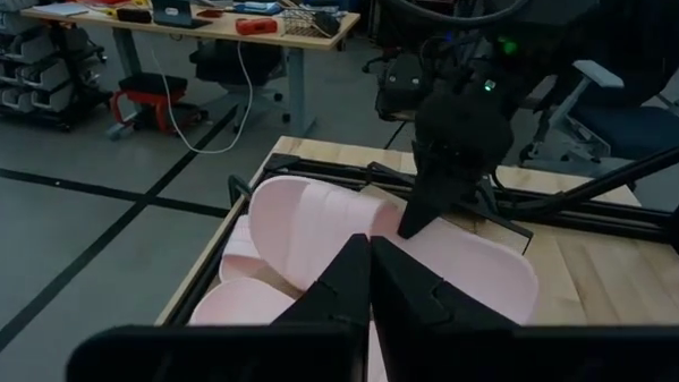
Taking point (455, 328) as the closer one, how much farther is point (626, 283) (metres)?
Answer:
around 0.50 m
Which of point (221, 67) or point (375, 124) is the shorter distance from the camera?
Answer:
point (221, 67)
closer one? point (27, 363) / point (94, 9)
Answer:
point (27, 363)
what is distance of point (26, 327) to the camera
In metres, please.
Answer:
around 1.39 m
Using depth, how far is point (375, 124) from point (26, 327) (metres)?
Answer:
around 2.25 m
How much distance lies between point (27, 363) and point (626, 283), point to point (metres)?
Answer:
around 1.77 m
